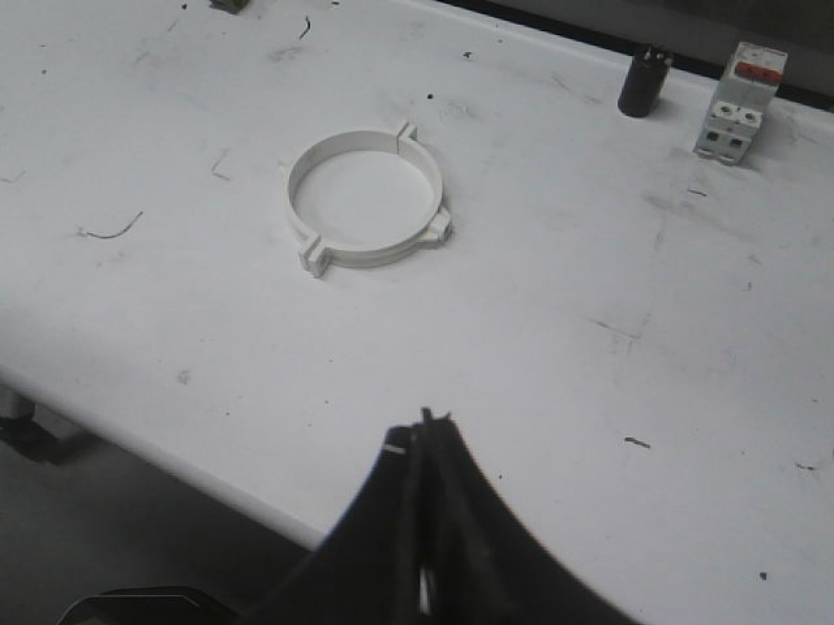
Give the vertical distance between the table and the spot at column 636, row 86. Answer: 28 mm
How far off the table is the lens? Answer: 383 mm
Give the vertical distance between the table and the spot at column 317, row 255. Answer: 18 mm
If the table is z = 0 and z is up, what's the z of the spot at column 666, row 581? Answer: 0 mm
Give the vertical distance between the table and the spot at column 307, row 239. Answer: 17 mm
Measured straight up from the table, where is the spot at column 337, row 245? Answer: 18 mm
